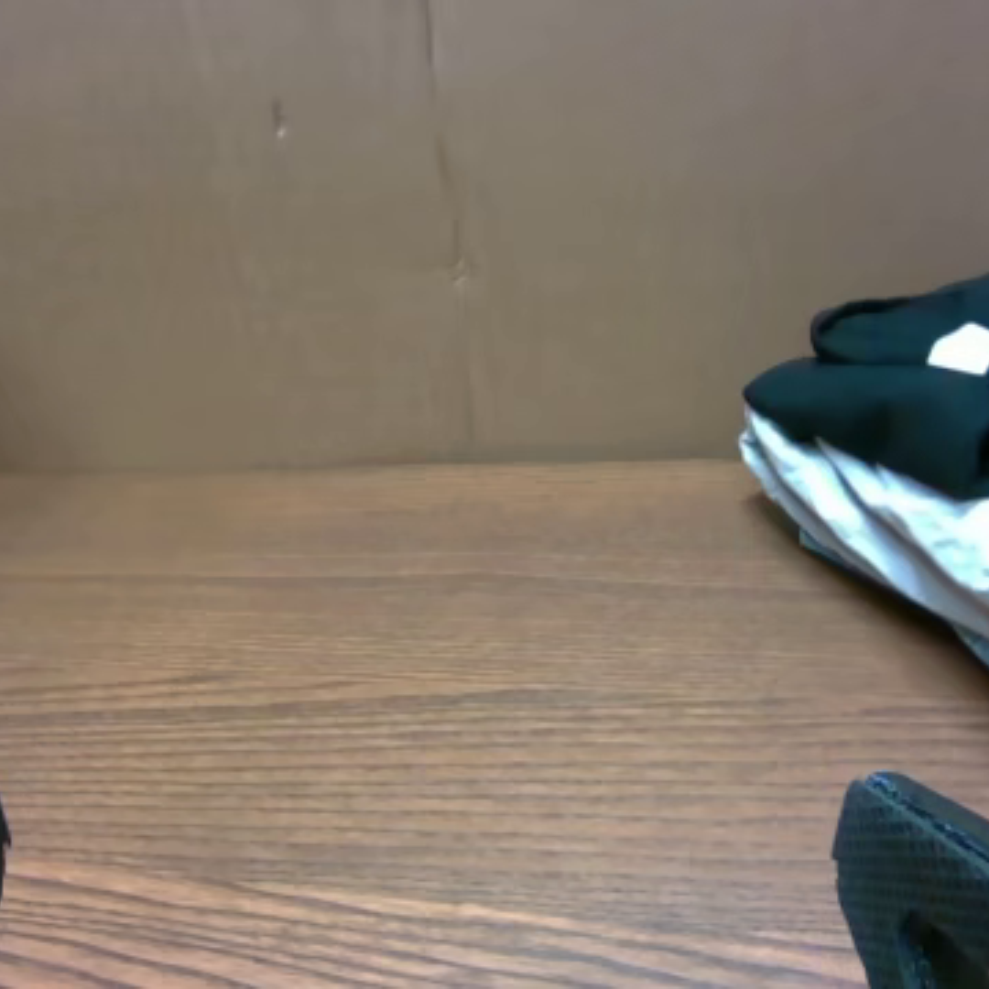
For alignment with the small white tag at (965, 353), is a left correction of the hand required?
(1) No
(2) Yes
(1)
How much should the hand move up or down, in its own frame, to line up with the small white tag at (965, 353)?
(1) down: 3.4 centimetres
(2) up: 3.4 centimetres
(1)
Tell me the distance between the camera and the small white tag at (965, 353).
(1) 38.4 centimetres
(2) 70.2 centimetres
(1)
